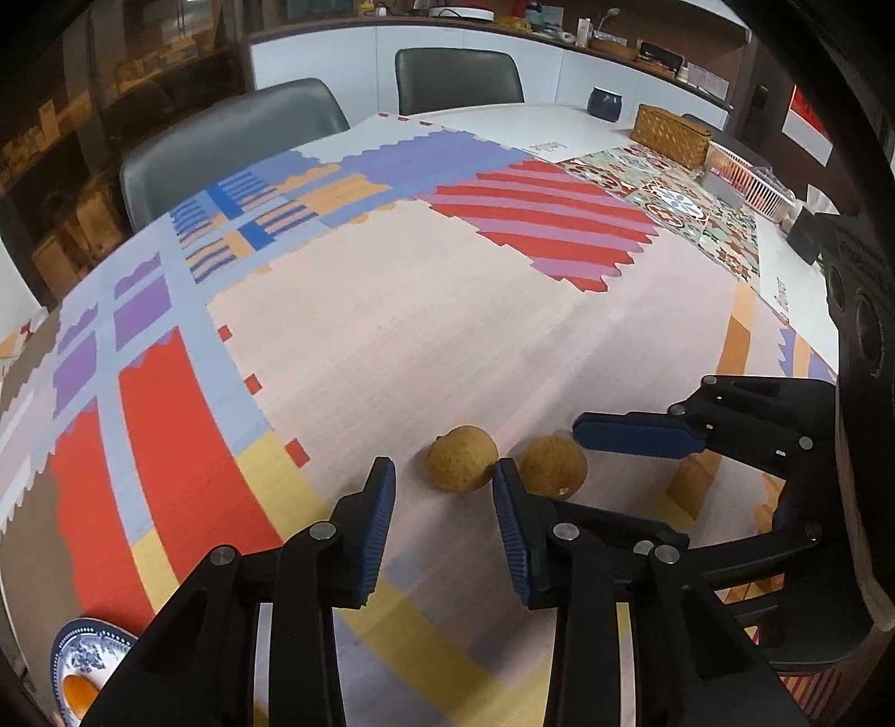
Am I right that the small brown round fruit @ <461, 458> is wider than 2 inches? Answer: No
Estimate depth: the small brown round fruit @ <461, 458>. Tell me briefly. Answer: Maybe 4.8 inches.
